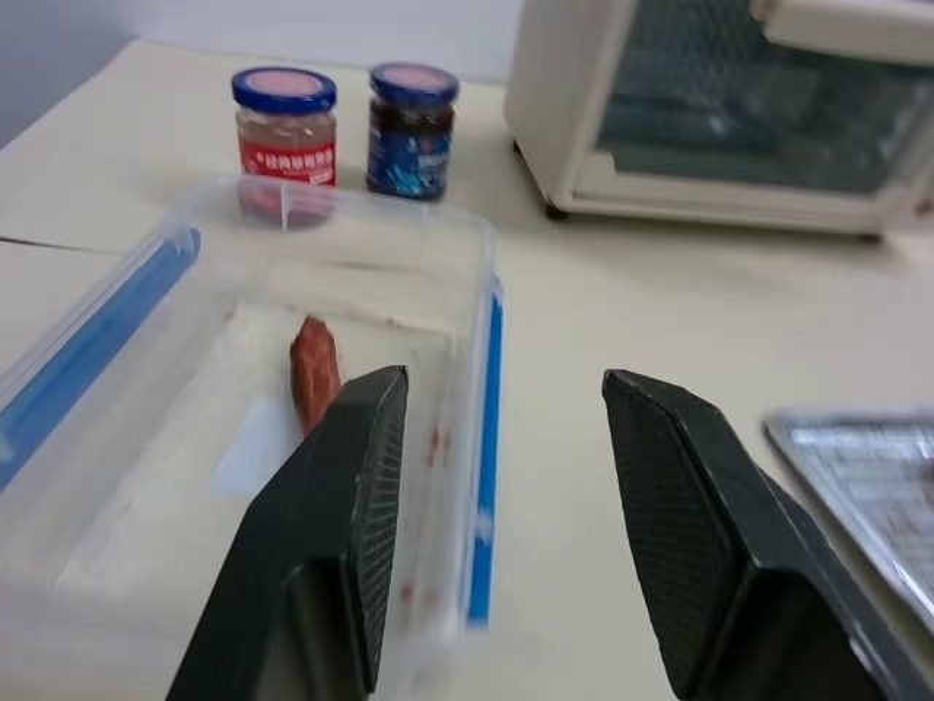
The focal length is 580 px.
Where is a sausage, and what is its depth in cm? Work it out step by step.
Pixel: (313, 354)
Endpoints: (291, 377), (337, 370)
Apparent size = √((337 - 291)² + (377 - 370)²) = 47 px
Physical size ≈ 2.0 cm
Depth = focal length · physical size / apparent size = 580 · 2.0 / 47 = 24.7 cm
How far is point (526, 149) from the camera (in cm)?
44.4
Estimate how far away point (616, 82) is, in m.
0.34
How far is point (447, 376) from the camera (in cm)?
27.1
